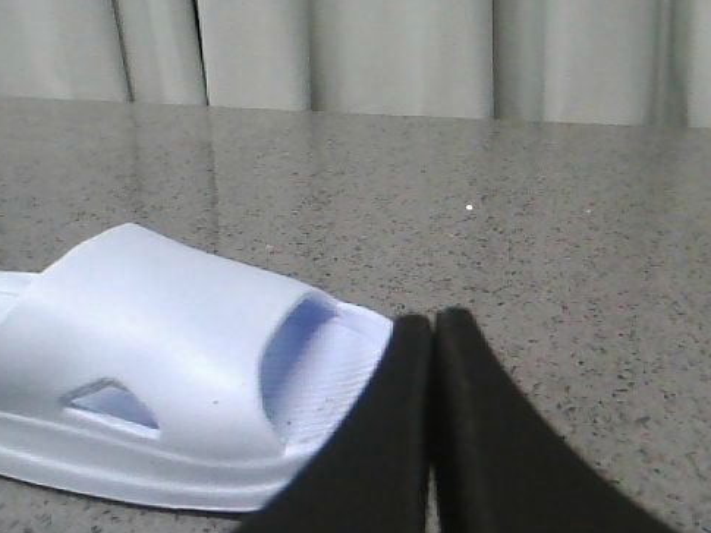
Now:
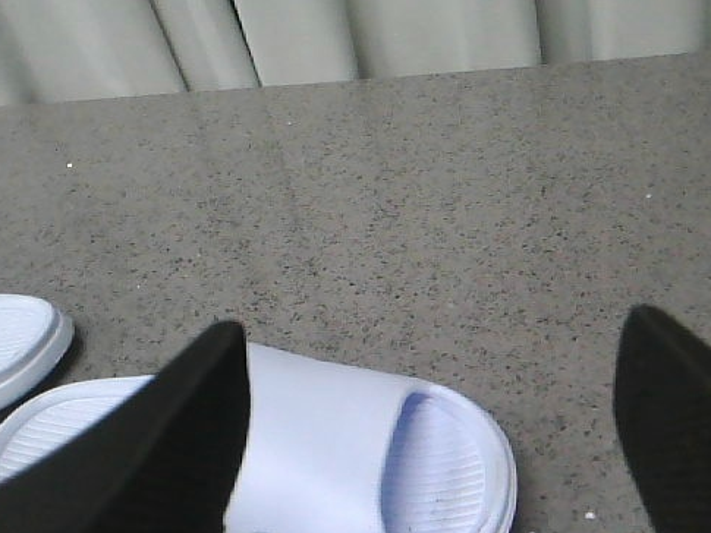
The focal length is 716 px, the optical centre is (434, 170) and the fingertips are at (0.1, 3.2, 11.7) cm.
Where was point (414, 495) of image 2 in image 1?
[301, 397]
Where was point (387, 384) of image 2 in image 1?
[280, 282]
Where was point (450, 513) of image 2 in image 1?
[337, 409]
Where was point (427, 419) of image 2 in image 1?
[331, 336]
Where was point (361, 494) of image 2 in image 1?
[239, 363]
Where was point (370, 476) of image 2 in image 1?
[250, 350]
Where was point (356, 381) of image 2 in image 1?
[246, 275]
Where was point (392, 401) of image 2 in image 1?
[283, 298]
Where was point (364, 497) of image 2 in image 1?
[242, 367]
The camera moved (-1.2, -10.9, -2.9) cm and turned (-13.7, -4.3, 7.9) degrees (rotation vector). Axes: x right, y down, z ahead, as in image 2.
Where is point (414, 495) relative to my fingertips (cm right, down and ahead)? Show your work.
Same point in image 1: (301, 397)
Lens distortion: small
Corrected for the turn = (301, 397) rotated by (13.7, 4.3, -7.9) degrees = (380, 229)
Shift in y = 229 - 495 = -266 px
Pixels from centre = 229 - 170 = 59 px
Depth = (focal length * move down - pixels from centre * move ahead) / shift = (716 * (-10.9) - 59 * (-2.9)) / (-266) = (-7804.4 - (-171.1)) / (-266) = -7633.3 / (-266) = 28.7 cm
Right of the camera = (x - centre x) * depth / focal length = (414 - 434) * 28.7 / 716 = -0.8 cm
Down from the camera = (y - centre y) * depth / focal length = (495 - 170) * 28.7 / 716 = 13.0 cm
From the fingertips = (right, down, depth) - fingertips = (-0.8, 13.0, 28.7) - (0.1, 3.2, 11.7) = (-0.9, 9.8, 17.0) cm
If I closed now, would that point be between the fingertips? no
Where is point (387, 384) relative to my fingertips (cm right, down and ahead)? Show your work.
Same point in image 1: (280, 282)
Lens distortion: small
Corrected for the turn = (280, 282) rotated by (13.7, 4.3, -7.9) degrees = (342, 126)
Shift in y = 126 - 384 = -258 px
Pixels from centre = 126 - 170 = -44 px
Depth = (focal length * move down - pixels from centre * move ahead) / shift = (716 * (-10.9) - (-44) * (-2.9)) / (-258) = (-7804.4 - 127.6) / (-258) = -7932 / (-258) = 30.7 cm
Right of the camera = (x - centre x) * depth / focal length = (387 - 434) * 30.7 / 716 = -2.0 cm
Down from the camera = (y - centre y) * depth / focal length = (384 - 170) * 30.7 / 716 = 9.2 cm
From the fingertips = (right, down, depth) - fingertips = (-2.0, 9.2, 30.7) - (0.1, 3.2, 11.7) = (-2.1, 6.0, 19.0) cm
If I closed now, would that point be between the fingertips? no
